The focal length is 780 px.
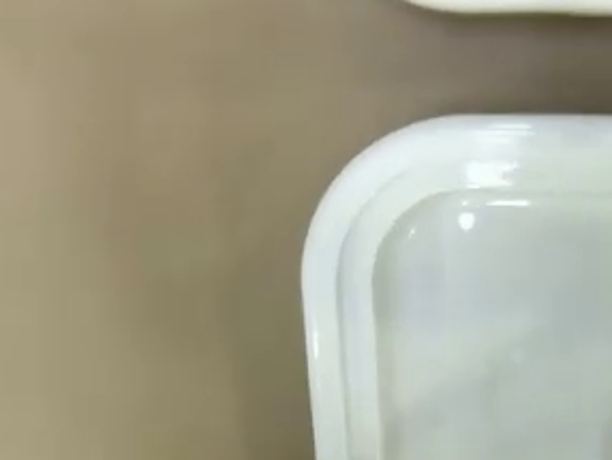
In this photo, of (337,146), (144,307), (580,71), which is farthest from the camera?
(144,307)

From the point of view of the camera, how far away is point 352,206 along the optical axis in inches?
7.78

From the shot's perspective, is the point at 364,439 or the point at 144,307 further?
the point at 144,307

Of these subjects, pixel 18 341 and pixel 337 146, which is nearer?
pixel 337 146

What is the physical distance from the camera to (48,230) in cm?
25.8

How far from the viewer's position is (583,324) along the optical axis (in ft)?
0.67

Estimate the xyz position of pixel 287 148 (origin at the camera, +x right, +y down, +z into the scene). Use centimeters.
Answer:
(-0.6, -2.4, 22.9)

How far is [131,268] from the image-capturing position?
0.25 m

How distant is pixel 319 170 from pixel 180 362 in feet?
0.26

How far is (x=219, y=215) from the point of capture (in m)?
0.24

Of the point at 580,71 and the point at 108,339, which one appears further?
the point at 108,339

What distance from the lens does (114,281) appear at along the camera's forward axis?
0.832 ft

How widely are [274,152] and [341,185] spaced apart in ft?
0.13

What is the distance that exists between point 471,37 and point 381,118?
1.35 inches

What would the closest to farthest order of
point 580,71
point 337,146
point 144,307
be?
point 580,71
point 337,146
point 144,307

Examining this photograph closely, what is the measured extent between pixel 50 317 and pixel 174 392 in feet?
0.17

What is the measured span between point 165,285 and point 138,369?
32mm

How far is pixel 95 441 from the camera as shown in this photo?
0.877ft

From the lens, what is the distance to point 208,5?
23.0 cm

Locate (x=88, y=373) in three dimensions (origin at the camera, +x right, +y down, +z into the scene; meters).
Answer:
(-0.077, 0.048, 0.263)

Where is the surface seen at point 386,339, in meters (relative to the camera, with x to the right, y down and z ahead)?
(0.022, 0.030, 0.212)

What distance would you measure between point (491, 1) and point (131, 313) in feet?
0.49

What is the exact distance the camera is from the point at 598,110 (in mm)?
202
